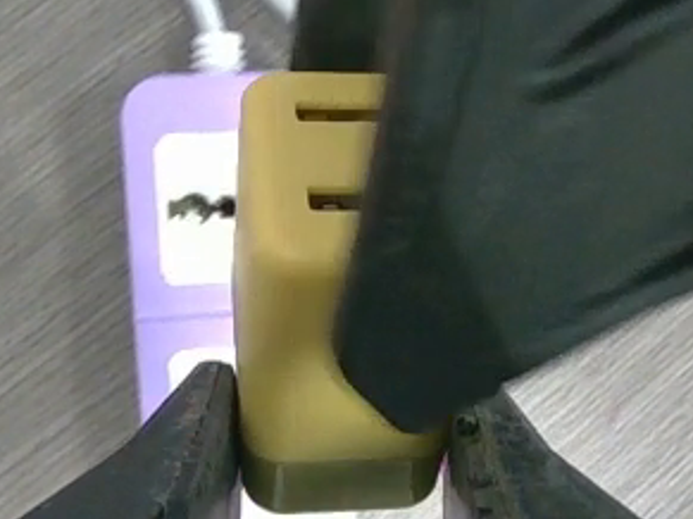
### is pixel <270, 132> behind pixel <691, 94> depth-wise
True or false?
True.

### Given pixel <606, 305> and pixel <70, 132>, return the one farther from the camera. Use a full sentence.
Of pixel <606, 305> and pixel <70, 132>, the more remote from the camera is pixel <70, 132>.

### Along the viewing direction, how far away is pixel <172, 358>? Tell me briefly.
Pixel <172, 358> sits 235 mm from the camera.

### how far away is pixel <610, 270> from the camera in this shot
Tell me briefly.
The camera's distance to pixel <610, 270> comes out to 86 mm.

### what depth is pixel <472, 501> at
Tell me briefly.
The camera's distance to pixel <472, 501> comes out to 96 mm.

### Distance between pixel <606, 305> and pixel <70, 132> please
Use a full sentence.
Pixel <70, 132> lies at a distance from pixel <606, 305> of about 198 mm.

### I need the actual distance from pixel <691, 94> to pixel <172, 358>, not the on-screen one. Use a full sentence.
Measured point to point, pixel <691, 94> and pixel <172, 358> are 175 mm apart.

